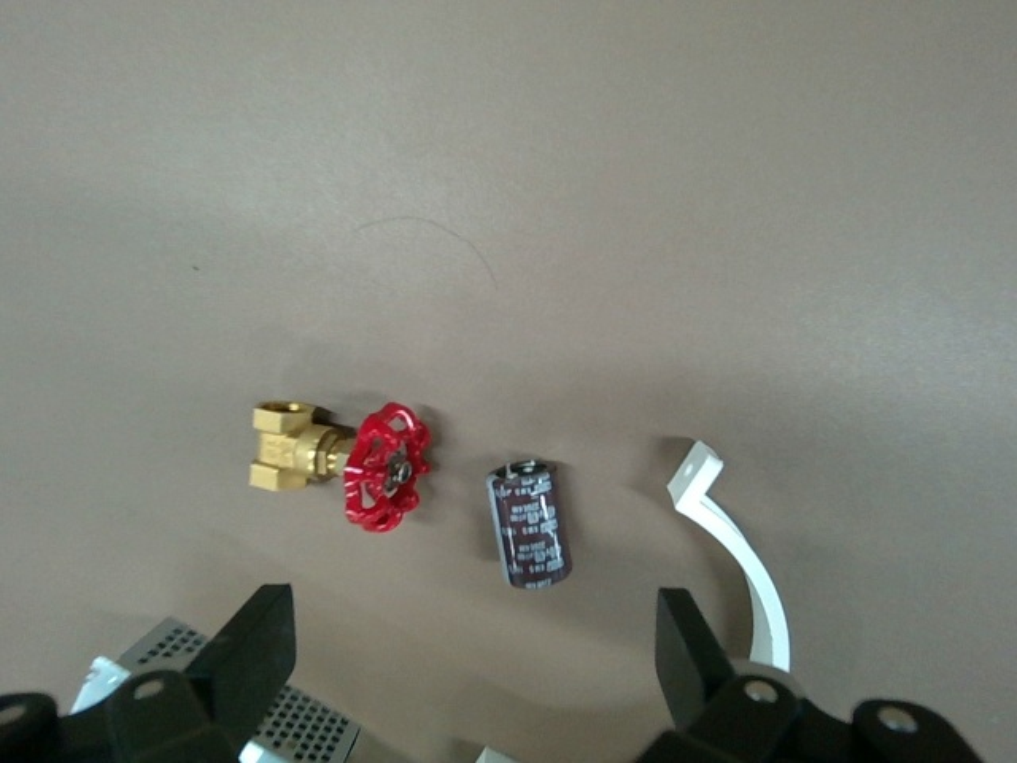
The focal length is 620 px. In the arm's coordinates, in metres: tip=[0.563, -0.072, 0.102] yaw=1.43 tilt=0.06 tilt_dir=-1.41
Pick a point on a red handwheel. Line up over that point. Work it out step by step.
Red handwheel: pixel (386, 461)
Where the gripper would land: (500, 521)
Offset right in the image ≈ -0.042 m
Offset up in the image ≈ 0.026 m
Image right, in the arm's axes = (cos(yaw), sin(yaw)) = (cos(1.43), sin(1.43)) = (0.140, 0.990)
Image up, in the arm's axes = (-sin(yaw), cos(yaw)) = (-0.990, 0.140)
Move = offset right · image right + offset up · image up = -0.042 · (0.140, 0.990) + 0.026 · (-0.990, 0.140) = (-0.032, -0.038) m
New position = tip + move = (0.563, -0.072) + (-0.032, -0.038) = (0.531, -0.110) m
Length of the move = √((-0.032)² + (-0.038)²) = 0.050 m
Lined up before moving (within 0.02 m)? 0.050 ≥ 0.02, so no
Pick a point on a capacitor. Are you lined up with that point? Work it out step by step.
Capacitor: pixel (534, 555)
Where the gripper would land: (500, 521)
Offset right in the image ≈ 0.014 m
Offset up in the image ≈ -0.014 m
Image right, in the arm's axes = (cos(yaw), sin(yaw)) = (cos(1.43), sin(1.43)) = (0.140, 0.990)
Image up, in the arm's axes = (-sin(yaw), cos(yaw)) = (-0.990, 0.140)
Move = offset right · image right + offset up · image up = 0.014 · (0.140, 0.990) + (-0.014) · (-0.990, 0.140) = (0.016, 0.012) m
New position = tip + move = (0.563, -0.072) + (0.016, 0.012) = (0.579, -0.060) m
Length of the move = √(0.016² + 0.012²) = 0.02000 m
Lined up (within 0.02 m)? 0.02000 ≥ 0.02, so no
